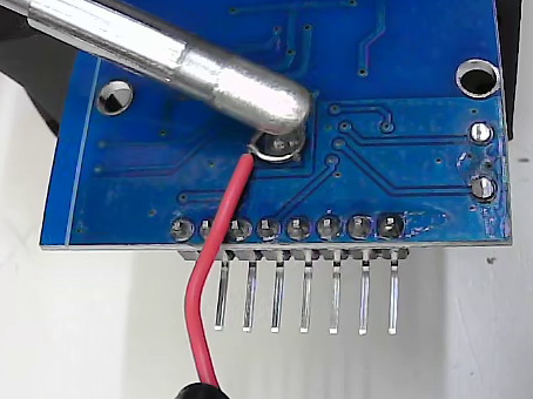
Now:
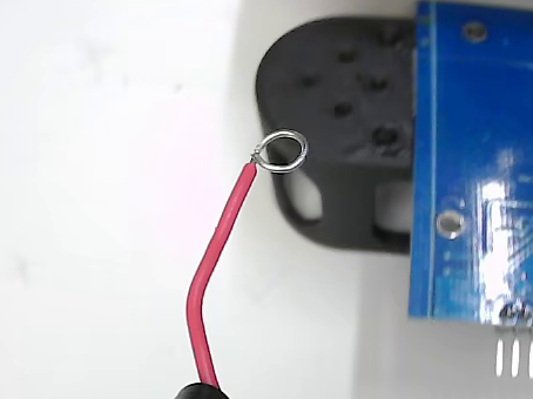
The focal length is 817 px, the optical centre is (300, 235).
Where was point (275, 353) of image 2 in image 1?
[38, 306]
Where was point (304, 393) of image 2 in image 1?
[67, 357]
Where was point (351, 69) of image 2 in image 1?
out of view
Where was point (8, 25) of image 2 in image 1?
out of view
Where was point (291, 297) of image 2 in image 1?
hidden
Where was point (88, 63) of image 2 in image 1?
out of view
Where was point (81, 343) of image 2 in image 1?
out of view
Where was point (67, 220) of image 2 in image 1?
out of view
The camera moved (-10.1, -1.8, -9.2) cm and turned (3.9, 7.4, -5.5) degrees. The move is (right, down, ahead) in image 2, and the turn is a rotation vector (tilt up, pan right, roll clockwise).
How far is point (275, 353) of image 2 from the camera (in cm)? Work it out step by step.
Match in image 1: (38, 306)
Lens distortion: too large to triangulate
Depth by eye: about 31.0 cm
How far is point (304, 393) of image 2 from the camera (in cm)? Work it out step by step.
Match in image 1: (67, 357)
Lens distortion: too large to triangulate
Depth by eye: about 30.2 cm
